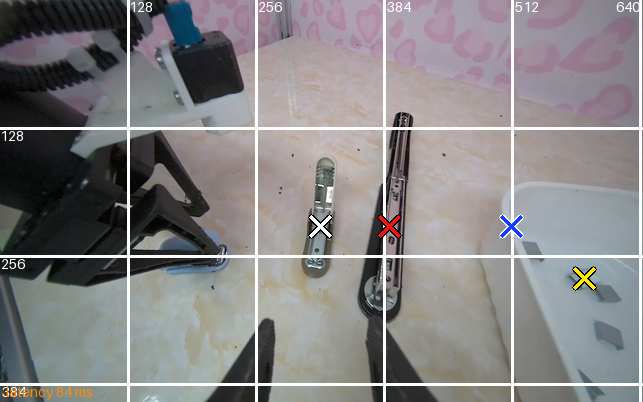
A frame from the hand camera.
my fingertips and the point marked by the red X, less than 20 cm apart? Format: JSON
{"estimate": true}
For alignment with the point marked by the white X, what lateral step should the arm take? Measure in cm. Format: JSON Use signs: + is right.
{"right_cm": 0.3}
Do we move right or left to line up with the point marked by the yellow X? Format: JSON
{"estimate": "right"}
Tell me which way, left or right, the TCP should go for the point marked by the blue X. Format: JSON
{"estimate": "right"}
